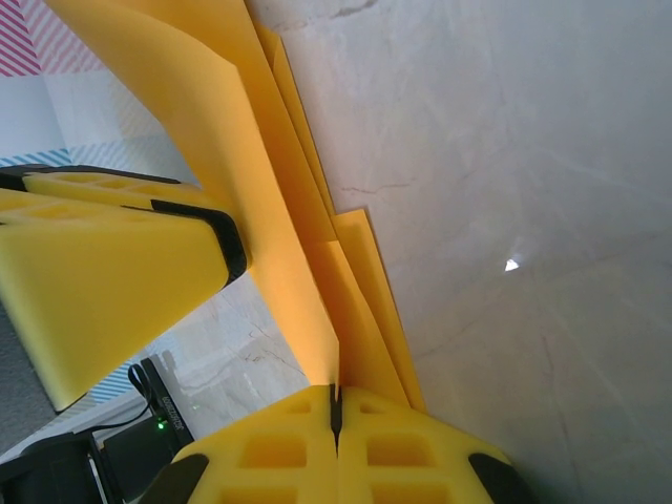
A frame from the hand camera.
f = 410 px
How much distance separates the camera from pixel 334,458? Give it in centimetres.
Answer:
6.1 centimetres
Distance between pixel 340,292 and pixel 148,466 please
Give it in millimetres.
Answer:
392 millimetres
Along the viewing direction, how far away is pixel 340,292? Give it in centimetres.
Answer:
8.1 centimetres
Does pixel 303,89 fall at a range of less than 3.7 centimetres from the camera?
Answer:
no
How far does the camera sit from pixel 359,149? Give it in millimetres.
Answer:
67 millimetres
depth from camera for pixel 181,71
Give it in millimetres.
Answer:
88 millimetres
